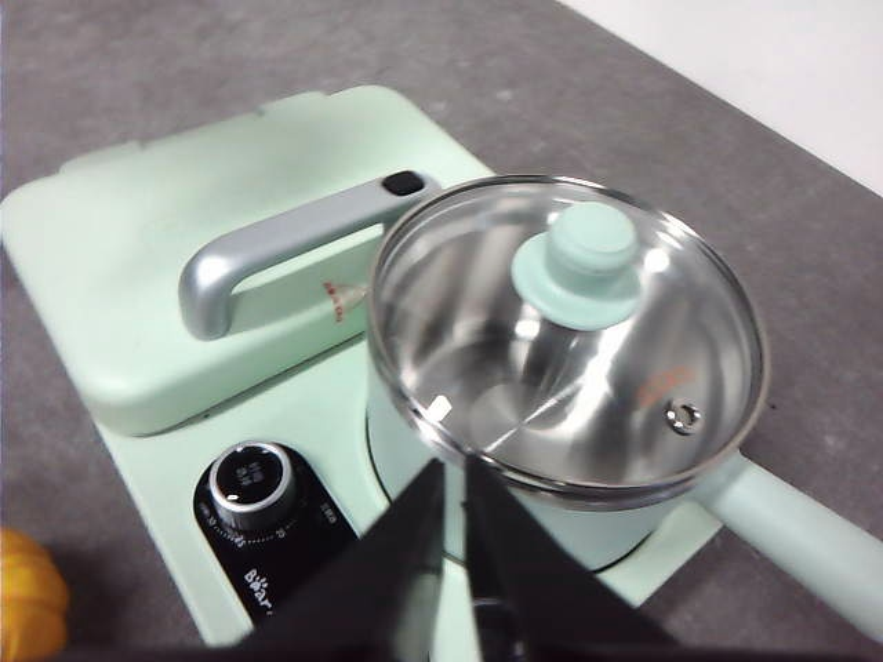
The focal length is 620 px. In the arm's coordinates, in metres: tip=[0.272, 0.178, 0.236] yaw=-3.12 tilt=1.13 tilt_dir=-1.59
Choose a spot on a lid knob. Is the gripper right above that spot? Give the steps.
Lid knob: at (574, 275)
Going straight down, the gripper lands: below the image
Gap right in the image: about 0.044 m
Gap up in the image: about 0.098 m
Image right, in the arm's axes = (cos(yaw), sin(yaw)) = (cos(-3.12), sin(-3.12)) = (-1.000, -0.022)
Image up, in the arm's axes = (-sin(yaw), cos(yaw)) = (0.022, -1.000)
Move = gap right * image right + gap up * image up = 0.044 * (-1.000, -0.022) + 0.098 * (0.022, -1.000) = (-0.042, -0.099) m
New position = tip + move = (0.272, 0.178) + (-0.042, -0.099) = (0.230, 0.079) m
Distance to move = sqrt((-0.042)^2 + (-0.099)^2) = 0.108 m
Lined up (within 0.02 m)? 0.108 >= 0.02, so no
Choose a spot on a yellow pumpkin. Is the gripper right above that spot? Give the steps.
Yellow pumpkin: at (32, 589)
Going straight down, the gripper lands: below the image
Gap right in the image: about -0.141 m
Gap up in the image: about 0.021 m
Image right, in the arm's axes = (cos(yaw), sin(yaw)) = (cos(-3.12), sin(-3.12)) = (-1.000, -0.022)
Image up, in the arm's axes = (-sin(yaw), cos(yaw)) = (0.022, -1.000)
Move = gap right * image right + gap up * image up = -0.141 * (-1.000, -0.022) + 0.021 * (0.022, -1.000) = (0.141, -0.018) m
New position = tip + move = (0.272, 0.178) + (0.141, -0.018) = (0.413, 0.160) m
Distance to move = sqrt(0.141^2 + (-0.018)^2) = 0.142 m
Lined up (within 0.02 m)? 0.142 >= 0.02, so no
